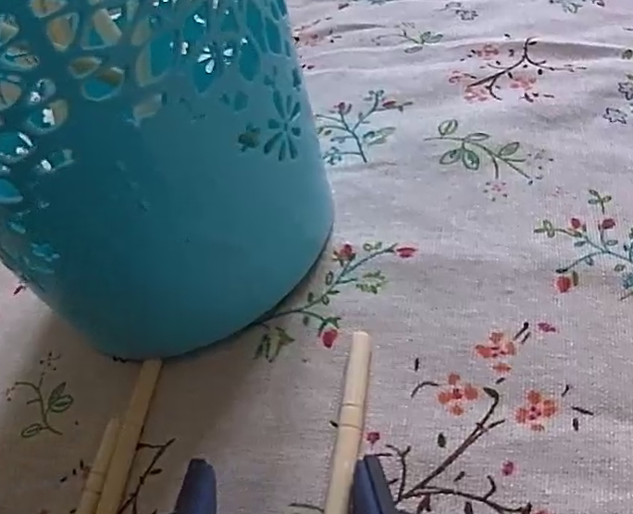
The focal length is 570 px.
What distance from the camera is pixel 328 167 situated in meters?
0.203

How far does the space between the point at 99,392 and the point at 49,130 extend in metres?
0.093

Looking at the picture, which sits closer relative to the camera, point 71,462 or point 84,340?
point 71,462

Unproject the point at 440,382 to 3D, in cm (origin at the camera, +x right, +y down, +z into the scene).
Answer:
(3.1, 3.0, 13.6)

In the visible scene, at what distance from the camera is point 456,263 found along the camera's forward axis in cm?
15.9

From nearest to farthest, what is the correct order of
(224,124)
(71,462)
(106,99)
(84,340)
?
(106,99) < (224,124) < (71,462) < (84,340)

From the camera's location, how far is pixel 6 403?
0.171 metres

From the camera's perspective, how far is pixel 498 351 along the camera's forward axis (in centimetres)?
13.7

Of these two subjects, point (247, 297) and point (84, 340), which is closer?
point (247, 297)

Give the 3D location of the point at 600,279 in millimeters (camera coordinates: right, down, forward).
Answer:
(77, 4, 141)

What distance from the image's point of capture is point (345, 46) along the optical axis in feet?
0.859

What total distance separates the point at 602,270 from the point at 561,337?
2.6cm

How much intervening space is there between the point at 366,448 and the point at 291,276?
54 millimetres

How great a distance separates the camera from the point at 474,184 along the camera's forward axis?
0.584 feet

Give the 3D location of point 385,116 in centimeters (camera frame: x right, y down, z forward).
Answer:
(2.7, -5.5, 21.6)

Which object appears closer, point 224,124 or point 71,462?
point 224,124

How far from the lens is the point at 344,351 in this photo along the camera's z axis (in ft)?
0.491

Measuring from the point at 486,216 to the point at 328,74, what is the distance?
115mm

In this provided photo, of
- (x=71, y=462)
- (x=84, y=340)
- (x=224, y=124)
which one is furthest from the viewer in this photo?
(x=84, y=340)

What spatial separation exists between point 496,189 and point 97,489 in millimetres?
148

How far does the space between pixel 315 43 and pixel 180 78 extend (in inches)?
7.03

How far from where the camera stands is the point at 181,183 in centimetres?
12.3

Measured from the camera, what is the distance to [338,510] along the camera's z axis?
0.120 m
